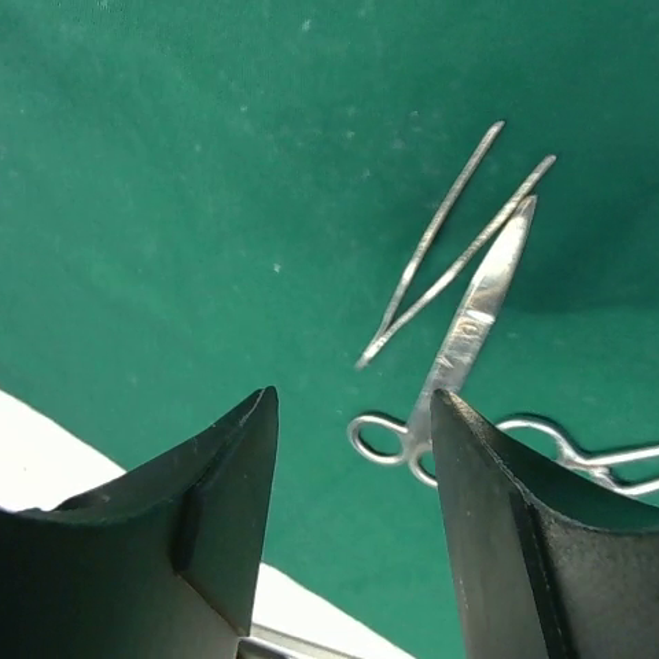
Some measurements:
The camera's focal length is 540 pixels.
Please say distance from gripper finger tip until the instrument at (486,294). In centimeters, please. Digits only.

5.3

